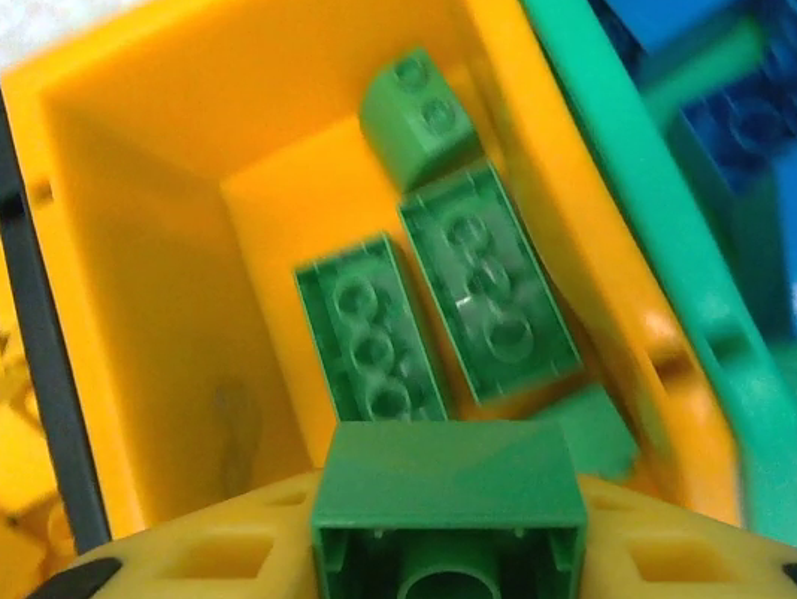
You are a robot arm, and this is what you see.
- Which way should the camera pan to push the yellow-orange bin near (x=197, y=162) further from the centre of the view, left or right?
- right
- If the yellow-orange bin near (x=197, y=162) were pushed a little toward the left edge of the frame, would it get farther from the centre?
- yes
